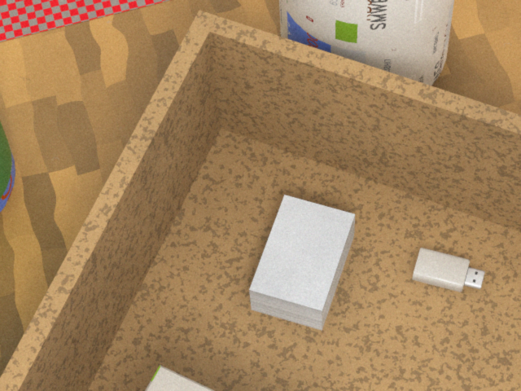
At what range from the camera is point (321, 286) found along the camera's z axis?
21.92 inches

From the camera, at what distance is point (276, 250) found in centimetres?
56.5

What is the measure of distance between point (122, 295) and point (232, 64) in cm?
10.1

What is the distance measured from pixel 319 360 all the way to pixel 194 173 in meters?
0.098

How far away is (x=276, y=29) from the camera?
25.38 inches

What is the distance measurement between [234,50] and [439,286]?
0.125 meters

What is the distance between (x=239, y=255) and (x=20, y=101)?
0.127m

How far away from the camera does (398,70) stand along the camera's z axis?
0.590m

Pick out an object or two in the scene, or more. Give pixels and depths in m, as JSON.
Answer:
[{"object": "plug", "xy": [446, 270], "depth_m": 0.572}]

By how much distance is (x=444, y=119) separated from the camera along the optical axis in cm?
53.7

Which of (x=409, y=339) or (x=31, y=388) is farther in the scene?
(x=409, y=339)

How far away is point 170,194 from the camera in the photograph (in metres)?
0.577

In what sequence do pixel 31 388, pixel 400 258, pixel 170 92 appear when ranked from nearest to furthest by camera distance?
pixel 31 388
pixel 170 92
pixel 400 258

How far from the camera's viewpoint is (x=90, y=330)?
0.537 m

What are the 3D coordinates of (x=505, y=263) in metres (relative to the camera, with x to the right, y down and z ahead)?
(0.100, 0.028, 0.579)

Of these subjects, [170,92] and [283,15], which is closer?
[170,92]

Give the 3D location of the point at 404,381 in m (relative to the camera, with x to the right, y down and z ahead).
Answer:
(0.056, 0.073, 0.557)

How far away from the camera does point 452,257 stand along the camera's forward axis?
575 mm
